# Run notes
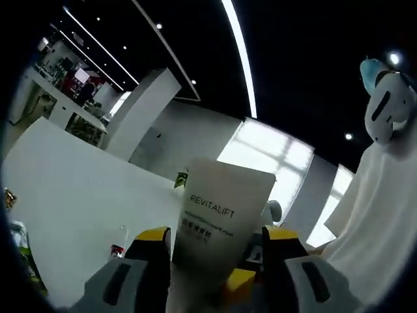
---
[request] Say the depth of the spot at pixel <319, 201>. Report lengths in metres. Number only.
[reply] 2.07
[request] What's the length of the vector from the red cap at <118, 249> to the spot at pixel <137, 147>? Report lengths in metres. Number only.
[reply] 3.94
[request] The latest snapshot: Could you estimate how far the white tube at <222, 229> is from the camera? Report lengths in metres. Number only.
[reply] 0.07
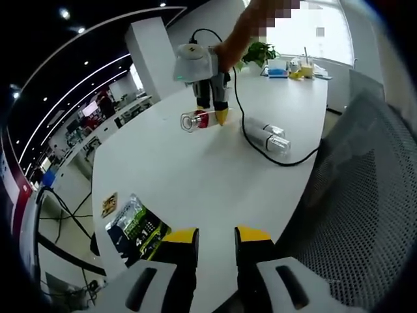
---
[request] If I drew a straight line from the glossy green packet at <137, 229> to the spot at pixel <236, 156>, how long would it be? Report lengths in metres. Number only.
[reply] 0.24
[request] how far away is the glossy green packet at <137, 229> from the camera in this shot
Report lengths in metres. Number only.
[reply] 0.20
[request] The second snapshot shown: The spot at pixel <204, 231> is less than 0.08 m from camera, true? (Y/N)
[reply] N
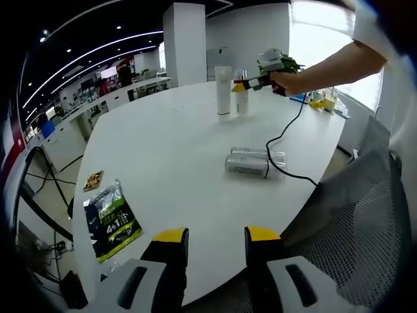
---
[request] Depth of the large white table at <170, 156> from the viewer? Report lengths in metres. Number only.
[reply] 0.31
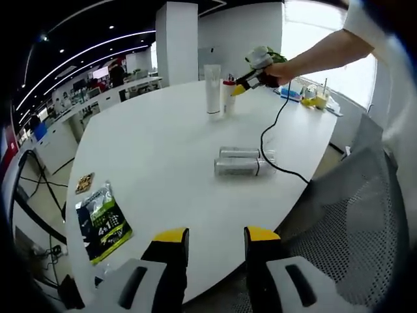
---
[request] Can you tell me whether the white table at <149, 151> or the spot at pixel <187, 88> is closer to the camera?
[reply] white table at <149, 151>
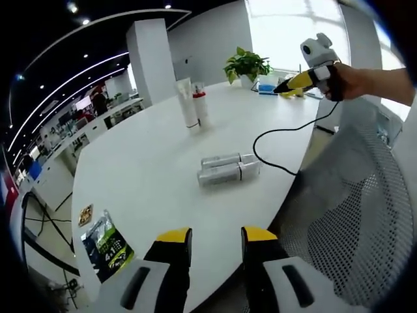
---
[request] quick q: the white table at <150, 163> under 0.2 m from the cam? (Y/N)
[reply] N
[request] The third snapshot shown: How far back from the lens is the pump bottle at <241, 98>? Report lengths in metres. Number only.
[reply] 0.42
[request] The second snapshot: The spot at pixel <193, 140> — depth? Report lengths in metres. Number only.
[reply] 0.37
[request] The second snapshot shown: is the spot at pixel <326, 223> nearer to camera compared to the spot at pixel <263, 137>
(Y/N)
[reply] Y
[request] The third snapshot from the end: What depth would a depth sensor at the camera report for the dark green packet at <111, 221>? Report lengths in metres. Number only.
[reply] 0.18
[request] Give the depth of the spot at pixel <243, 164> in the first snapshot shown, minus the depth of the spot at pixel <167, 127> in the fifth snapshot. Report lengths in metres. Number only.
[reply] 2.19
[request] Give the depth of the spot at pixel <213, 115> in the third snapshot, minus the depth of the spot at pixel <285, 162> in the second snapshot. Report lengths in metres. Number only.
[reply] 0.26
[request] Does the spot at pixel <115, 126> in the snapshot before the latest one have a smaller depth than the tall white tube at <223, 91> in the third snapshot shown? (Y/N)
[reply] N
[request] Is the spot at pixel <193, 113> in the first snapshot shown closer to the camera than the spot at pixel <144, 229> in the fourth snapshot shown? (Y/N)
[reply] N
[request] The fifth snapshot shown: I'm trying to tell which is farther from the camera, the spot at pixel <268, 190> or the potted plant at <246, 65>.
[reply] potted plant at <246, 65>
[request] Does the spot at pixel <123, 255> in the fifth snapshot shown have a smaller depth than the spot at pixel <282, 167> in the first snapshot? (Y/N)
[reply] Y
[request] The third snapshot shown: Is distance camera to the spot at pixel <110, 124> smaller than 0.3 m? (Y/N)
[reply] N
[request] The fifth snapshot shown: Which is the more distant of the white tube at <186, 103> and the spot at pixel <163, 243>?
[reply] white tube at <186, 103>
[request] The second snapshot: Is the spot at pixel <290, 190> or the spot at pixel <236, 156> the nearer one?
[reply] spot at pixel <290, 190>
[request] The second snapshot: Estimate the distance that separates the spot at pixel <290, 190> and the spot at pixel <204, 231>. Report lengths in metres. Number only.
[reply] 0.14
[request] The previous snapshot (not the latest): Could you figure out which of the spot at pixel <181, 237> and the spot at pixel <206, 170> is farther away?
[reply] spot at pixel <206, 170>
